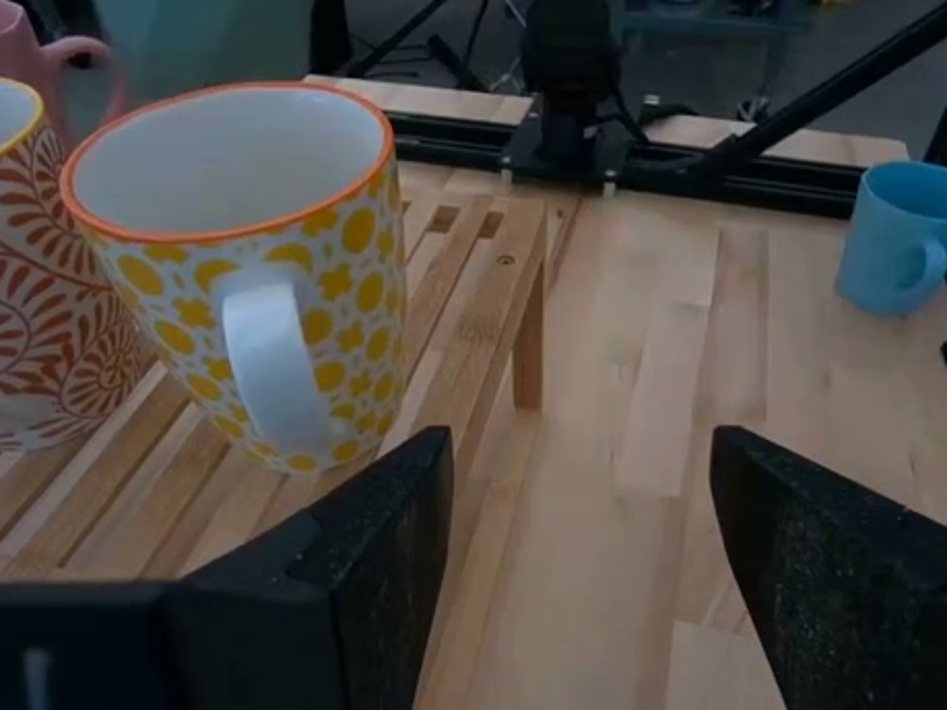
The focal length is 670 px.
Is the yellow-dotted mug at pixel <230, 190> less than 8 cm away from the gripper tips or not? (yes/no)
No
camera to the orange-patterned mug at pixel <1, 335> distance pls
(Unit: centimetres)
19.7 cm
How far is the orange-patterned mug at pixel <1, 335> displaced sideways from the gripper fingers? (Unit: centimetres)
16.9 cm left
